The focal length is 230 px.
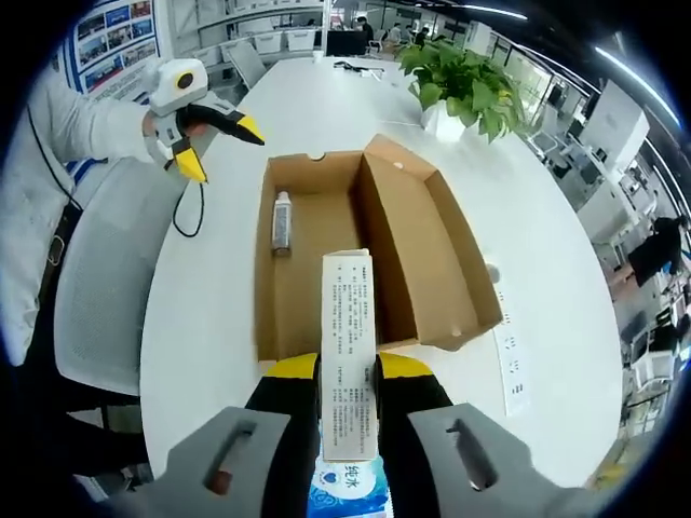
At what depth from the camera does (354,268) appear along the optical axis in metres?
0.124

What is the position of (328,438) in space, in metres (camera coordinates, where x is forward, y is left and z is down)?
(0.087, 0.009, 0.092)

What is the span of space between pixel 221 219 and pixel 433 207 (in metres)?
0.380

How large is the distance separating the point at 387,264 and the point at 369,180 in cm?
13.0

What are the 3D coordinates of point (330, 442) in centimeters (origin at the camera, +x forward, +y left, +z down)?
(8.5, 0.8, 9.4)

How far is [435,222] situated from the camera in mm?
352

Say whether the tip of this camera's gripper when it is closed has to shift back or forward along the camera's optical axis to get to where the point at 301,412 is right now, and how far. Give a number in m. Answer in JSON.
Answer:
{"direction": "back", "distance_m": 0.066}

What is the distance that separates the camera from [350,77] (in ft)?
2.731

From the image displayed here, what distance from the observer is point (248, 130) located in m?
0.230

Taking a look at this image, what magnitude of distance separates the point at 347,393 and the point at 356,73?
1.261 m

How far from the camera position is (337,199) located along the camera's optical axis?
39.4 centimetres

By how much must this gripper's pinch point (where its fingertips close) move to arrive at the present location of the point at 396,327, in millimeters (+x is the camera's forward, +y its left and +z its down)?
(122, -46, 28)

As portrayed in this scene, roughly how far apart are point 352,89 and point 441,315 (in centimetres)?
88.4

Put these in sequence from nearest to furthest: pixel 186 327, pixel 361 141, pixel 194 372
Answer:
pixel 194 372, pixel 186 327, pixel 361 141

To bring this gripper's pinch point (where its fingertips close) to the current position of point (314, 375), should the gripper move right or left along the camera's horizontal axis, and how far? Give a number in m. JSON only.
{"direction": "left", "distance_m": 0.025}

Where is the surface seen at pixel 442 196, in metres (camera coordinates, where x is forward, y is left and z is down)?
(0.378, -0.172, -0.106)

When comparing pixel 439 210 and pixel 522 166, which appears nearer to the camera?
pixel 439 210

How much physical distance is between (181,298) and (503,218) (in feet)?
2.101

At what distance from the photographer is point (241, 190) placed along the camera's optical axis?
0.400 m

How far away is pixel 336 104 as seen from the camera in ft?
2.057

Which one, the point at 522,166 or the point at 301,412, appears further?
the point at 522,166

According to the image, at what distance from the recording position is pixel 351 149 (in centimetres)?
48.5

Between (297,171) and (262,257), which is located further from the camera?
(297,171)

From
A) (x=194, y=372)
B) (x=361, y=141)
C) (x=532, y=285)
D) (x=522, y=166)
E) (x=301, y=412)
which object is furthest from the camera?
(x=522, y=166)

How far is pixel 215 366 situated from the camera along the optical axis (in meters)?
0.241

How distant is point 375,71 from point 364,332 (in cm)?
126.9

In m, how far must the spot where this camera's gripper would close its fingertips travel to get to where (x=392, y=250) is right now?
0.151
